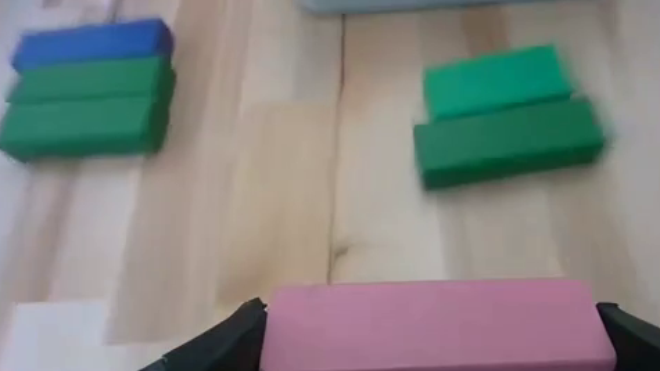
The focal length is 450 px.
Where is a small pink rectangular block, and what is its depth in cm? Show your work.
Location: (390, 342)
Edges: (264, 347), (604, 333)
Span in pixels = √((604 − 264)² + (347 − 333)²) = 340 px
Real span ≈ 7.2 cm
Depth = focal length × real span ÷ span in pixels = 450 × 7.2 ÷ 340 = 9.5 cm
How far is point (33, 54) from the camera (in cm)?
22.6
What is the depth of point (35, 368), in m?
0.172
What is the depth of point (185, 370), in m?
0.071
